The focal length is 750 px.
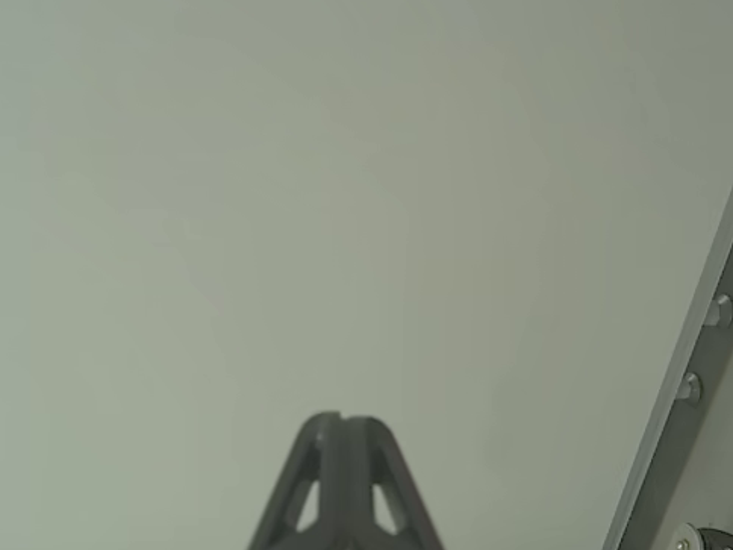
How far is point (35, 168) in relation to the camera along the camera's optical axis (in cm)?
59.4

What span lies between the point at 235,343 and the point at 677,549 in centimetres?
49.2

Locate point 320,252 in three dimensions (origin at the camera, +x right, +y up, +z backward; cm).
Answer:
(-4.0, 1.9, -67.4)

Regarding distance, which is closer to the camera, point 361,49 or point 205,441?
point 361,49

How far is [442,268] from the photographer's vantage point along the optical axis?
702 mm

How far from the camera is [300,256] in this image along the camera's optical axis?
0.673m

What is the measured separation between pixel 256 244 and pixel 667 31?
1.250ft

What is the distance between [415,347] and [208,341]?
203mm

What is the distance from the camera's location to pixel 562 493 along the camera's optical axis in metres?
0.850

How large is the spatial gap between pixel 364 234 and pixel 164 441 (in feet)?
0.956

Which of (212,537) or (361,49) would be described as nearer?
(361,49)

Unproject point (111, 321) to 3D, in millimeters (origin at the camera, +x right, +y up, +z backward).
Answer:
(-231, -43, -662)

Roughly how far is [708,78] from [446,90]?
0.225m

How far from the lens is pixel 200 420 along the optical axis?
72.2cm

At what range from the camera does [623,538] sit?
3.252 feet

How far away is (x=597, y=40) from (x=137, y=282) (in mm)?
436

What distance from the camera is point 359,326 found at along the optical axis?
28.05 inches

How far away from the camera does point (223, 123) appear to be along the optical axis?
24.10 inches

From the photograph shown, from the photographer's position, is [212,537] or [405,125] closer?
[405,125]

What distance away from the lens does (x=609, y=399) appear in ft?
2.623

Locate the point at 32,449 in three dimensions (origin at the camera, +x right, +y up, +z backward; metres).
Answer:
(-0.329, -0.171, -0.697)
